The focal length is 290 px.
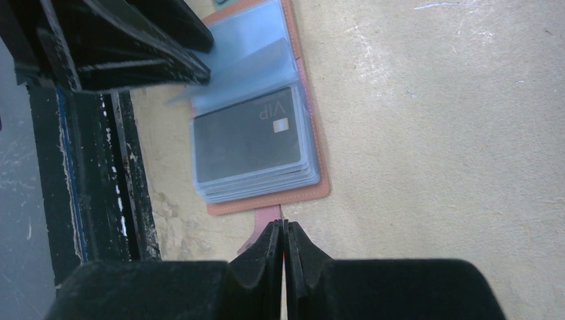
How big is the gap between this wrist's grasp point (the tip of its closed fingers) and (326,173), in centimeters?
6.8

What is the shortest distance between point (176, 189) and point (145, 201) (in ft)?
0.133

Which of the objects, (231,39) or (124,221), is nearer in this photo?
(231,39)

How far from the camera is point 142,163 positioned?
10.80 inches

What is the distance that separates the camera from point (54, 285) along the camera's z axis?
0.307 metres

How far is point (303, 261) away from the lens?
0.086m

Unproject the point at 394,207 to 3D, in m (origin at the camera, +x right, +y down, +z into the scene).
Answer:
(0.070, 0.028, 0.190)

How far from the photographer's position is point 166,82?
197 mm

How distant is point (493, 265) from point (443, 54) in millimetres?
132

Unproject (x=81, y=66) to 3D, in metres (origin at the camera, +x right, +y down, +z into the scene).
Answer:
(-0.118, -0.056, 0.164)

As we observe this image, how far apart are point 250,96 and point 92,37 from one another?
0.326 ft

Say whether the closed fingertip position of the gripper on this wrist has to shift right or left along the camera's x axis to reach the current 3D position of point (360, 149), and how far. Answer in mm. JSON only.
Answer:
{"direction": "right", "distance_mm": 52}

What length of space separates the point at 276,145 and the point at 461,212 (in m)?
0.124

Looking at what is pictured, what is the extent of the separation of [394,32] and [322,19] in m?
0.052

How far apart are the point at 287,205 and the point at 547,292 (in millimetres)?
162

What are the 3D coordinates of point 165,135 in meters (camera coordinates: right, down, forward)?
(-0.112, -0.027, 0.264)

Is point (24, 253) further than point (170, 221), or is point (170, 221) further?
point (24, 253)

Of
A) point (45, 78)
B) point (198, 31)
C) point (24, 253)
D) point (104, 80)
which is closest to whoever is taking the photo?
point (45, 78)

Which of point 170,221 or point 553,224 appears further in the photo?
point 170,221

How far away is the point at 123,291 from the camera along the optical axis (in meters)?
0.031

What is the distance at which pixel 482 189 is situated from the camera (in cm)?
17.2

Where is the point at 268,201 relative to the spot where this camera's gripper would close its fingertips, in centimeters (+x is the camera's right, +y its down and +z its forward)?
(-1.3, 0.3, 7.4)

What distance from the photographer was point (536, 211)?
162 mm

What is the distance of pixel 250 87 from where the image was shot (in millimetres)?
214

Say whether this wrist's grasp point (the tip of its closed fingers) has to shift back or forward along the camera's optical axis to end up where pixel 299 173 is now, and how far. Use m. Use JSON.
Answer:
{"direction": "forward", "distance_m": 0.044}

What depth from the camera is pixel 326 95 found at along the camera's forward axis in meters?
0.208

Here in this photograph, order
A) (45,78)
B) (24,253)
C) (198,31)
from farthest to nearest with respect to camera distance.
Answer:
(24,253)
(198,31)
(45,78)
